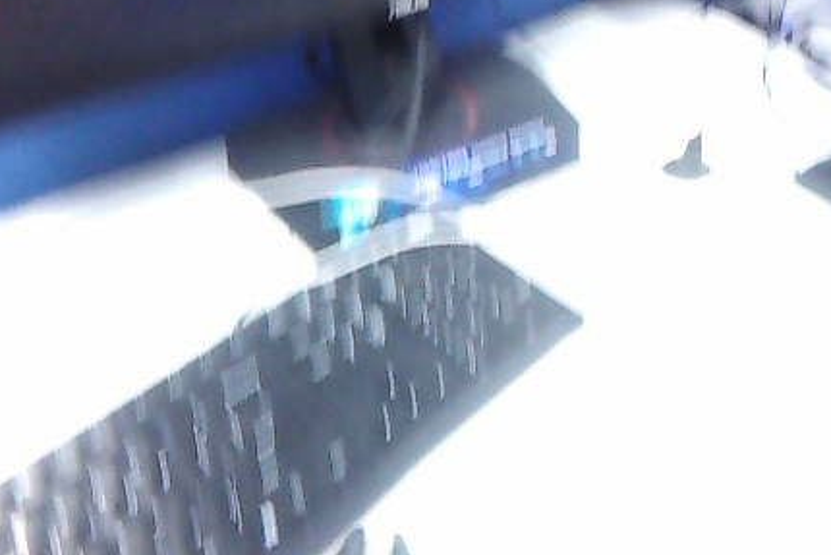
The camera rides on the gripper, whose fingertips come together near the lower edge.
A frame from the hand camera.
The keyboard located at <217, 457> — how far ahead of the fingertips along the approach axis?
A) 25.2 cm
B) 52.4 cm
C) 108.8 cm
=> A
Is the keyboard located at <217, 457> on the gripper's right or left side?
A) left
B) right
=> A
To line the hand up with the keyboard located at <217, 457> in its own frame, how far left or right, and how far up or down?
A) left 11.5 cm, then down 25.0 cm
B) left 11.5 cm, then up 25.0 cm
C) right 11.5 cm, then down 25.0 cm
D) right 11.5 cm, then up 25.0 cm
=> A
